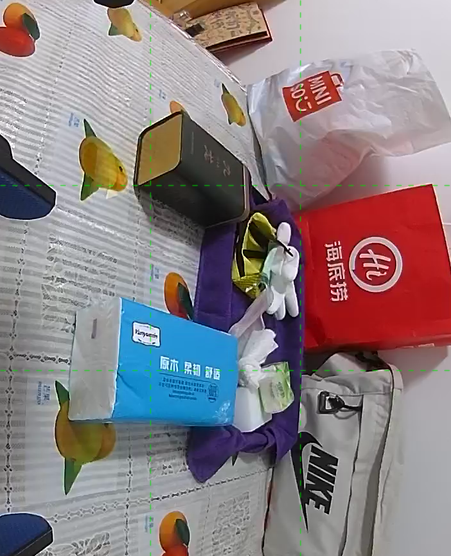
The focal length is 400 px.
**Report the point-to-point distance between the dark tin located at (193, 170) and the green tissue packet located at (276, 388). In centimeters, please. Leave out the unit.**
25.3

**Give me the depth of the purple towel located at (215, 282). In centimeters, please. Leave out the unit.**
43.6

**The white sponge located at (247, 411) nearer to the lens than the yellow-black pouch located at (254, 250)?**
yes

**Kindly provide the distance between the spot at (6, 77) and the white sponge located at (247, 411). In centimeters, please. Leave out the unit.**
41.2

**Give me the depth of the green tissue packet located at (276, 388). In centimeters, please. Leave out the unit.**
43.6

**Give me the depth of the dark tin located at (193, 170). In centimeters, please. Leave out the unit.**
37.3

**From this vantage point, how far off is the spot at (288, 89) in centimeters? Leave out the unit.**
61.6

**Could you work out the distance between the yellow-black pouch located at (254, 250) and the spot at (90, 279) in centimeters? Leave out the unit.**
25.9

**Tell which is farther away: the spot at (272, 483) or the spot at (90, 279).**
spot at (272, 483)

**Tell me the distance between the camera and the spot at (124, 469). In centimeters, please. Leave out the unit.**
30.6

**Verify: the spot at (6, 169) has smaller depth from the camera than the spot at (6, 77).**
yes

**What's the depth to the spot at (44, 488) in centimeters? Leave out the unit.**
23.4

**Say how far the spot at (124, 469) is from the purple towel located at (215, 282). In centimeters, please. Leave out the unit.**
22.0

